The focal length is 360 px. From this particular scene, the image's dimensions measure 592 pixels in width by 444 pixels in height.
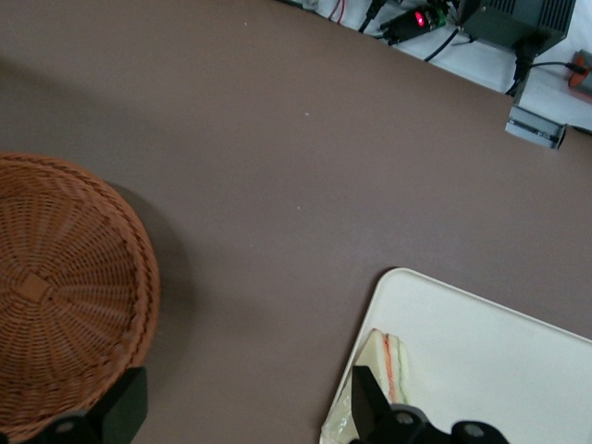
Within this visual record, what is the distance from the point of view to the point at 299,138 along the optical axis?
0.466 metres

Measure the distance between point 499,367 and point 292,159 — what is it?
1.264 ft

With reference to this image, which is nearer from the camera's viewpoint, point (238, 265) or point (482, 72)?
point (238, 265)

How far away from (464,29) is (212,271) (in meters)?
0.468

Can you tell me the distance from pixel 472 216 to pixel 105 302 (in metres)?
0.473

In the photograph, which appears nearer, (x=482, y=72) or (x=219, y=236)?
(x=219, y=236)

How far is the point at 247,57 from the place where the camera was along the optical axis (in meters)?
0.468

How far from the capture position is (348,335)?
0.454m

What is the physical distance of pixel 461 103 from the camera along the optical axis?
0.493 m

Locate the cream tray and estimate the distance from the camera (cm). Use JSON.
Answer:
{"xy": [499, 351], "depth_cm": 47.1}

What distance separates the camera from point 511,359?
18.55 inches

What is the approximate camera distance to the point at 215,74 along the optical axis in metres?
0.461

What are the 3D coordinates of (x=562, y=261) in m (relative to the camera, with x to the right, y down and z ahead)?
(0.364, 0.047, 0.491)

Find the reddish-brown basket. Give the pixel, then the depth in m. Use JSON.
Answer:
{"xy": [65, 296], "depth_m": 0.409}

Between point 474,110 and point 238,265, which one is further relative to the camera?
point 474,110

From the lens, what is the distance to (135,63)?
45.2 centimetres

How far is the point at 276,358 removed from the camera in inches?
17.44

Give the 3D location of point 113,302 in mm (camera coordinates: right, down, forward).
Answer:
(-214, 88, 413)

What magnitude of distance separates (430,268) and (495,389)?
0.588 feet

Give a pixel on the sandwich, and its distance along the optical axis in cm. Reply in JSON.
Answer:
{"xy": [388, 361], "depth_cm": 45.3}
